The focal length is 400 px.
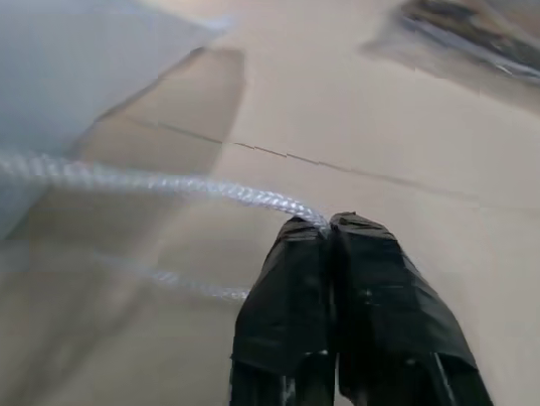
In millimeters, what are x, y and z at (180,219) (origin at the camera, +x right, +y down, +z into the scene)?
(-30, 5, 136)

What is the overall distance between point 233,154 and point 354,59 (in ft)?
0.488

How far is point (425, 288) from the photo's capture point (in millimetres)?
66

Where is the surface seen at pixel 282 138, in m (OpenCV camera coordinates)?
(0.006, -0.031, 0.191)

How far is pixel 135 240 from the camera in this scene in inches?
5.01

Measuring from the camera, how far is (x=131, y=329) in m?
0.109

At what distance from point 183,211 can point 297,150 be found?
6.8 cm

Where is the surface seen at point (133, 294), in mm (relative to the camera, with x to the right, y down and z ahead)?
(-39, 26, 116)

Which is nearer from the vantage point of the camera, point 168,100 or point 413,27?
point 168,100

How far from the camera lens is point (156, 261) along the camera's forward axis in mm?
123

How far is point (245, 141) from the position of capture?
18.5cm

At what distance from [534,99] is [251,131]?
0.679 ft

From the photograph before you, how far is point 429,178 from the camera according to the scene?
0.184 metres

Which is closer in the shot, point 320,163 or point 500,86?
point 320,163

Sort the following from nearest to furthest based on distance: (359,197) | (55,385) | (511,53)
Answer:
(55,385), (359,197), (511,53)

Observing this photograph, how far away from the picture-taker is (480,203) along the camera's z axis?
177mm

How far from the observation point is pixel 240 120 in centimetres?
19.7

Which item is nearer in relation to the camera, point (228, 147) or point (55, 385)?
point (55, 385)

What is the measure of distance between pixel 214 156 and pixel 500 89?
0.714 feet

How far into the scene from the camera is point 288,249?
75 millimetres

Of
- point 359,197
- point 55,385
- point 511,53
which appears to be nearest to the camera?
point 55,385

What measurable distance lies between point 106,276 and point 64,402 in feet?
0.114

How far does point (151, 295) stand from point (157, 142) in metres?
0.080
